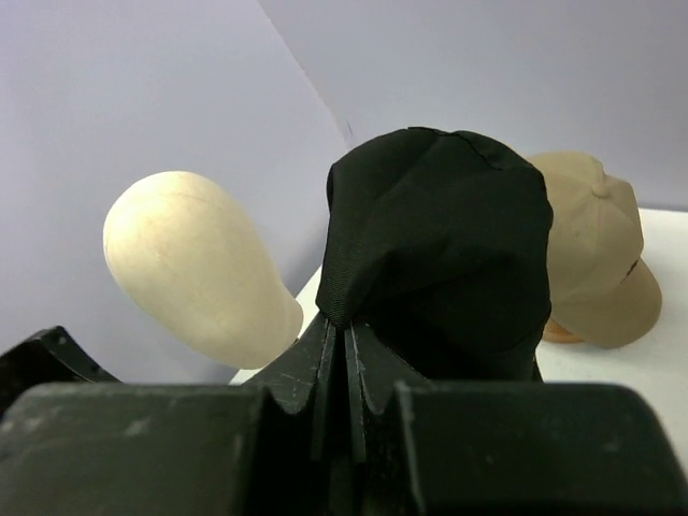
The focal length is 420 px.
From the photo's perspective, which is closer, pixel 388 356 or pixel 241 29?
pixel 388 356

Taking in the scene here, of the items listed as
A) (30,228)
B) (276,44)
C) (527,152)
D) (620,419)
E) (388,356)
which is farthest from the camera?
(276,44)

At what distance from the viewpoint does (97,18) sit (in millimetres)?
617

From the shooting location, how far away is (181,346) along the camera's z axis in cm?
81.4

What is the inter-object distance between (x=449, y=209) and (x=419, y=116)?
0.69 meters

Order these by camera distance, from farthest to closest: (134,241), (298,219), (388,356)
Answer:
(298,219)
(134,241)
(388,356)

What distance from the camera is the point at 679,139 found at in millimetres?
533

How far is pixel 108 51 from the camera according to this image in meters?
0.63

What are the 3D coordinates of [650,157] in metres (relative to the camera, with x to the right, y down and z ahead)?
(0.424, -0.136, 0.574)

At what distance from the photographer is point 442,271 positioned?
13.5 cm

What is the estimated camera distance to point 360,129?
92.1 cm

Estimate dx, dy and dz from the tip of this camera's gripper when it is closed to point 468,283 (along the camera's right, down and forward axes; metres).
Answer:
(0.044, -0.010, -0.011)

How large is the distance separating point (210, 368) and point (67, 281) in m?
0.32

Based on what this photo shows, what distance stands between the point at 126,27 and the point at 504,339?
738 mm

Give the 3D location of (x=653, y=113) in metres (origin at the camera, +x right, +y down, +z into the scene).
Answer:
(0.392, -0.180, 0.527)

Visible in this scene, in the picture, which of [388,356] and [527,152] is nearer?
[388,356]

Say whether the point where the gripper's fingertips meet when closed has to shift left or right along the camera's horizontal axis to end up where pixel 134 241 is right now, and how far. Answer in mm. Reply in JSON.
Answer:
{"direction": "left", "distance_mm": 189}

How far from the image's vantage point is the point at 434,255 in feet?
0.44

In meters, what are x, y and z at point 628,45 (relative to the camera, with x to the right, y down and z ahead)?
(0.333, -0.245, 0.486)

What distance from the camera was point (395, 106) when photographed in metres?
0.80

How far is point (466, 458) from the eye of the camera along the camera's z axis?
1.16 inches

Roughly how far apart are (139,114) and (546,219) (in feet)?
2.28

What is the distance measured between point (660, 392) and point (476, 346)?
0.47m

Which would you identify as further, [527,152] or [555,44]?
[527,152]

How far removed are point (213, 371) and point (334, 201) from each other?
808mm

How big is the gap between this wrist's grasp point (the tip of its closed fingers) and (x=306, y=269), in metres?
0.84

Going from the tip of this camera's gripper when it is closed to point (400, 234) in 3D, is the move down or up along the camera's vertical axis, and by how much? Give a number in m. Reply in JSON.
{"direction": "up", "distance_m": 0.026}
